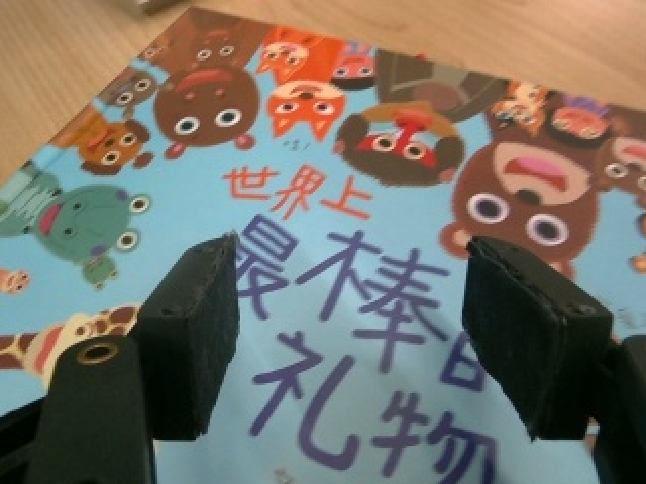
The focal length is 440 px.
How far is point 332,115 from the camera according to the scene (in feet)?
0.54

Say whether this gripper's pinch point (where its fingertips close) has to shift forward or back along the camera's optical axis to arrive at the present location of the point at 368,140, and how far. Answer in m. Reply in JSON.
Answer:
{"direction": "forward", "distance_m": 0.044}

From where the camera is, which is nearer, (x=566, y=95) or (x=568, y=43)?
(x=566, y=95)

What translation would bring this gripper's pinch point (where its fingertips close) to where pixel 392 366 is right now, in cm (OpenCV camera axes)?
(1.1, 2.6, 0.2)

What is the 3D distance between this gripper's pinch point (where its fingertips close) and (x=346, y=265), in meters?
0.02

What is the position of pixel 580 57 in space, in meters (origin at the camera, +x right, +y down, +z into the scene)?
(0.121, -0.087, 0.207)

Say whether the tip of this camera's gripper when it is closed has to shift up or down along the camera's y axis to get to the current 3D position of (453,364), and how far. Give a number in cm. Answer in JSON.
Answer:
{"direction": "down", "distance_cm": 2.5}

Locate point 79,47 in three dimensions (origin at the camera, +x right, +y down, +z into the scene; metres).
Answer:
(-0.130, -0.105, 0.232)

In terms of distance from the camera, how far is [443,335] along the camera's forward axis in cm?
11.8

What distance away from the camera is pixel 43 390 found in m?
0.12

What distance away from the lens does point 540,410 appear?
6.8 centimetres

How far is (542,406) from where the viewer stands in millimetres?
67

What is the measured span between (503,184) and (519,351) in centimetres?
8.5

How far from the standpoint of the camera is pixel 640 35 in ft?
0.70

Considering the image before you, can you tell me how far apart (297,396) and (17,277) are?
96 millimetres

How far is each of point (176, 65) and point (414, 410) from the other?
0.16 meters

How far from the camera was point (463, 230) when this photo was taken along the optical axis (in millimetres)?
135

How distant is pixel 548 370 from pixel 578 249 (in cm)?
7.9

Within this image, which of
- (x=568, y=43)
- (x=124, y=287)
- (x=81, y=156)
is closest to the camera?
(x=124, y=287)

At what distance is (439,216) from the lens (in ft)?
0.46

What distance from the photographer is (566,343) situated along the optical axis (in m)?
0.06

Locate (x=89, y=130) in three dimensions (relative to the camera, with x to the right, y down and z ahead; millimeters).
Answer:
(-90, -43, 168)

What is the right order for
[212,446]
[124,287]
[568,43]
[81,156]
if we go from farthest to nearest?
1. [568,43]
2. [81,156]
3. [124,287]
4. [212,446]

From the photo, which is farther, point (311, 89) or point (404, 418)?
point (311, 89)

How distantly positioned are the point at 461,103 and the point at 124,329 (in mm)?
139

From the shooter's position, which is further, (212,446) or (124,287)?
(124,287)

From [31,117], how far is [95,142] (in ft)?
0.23
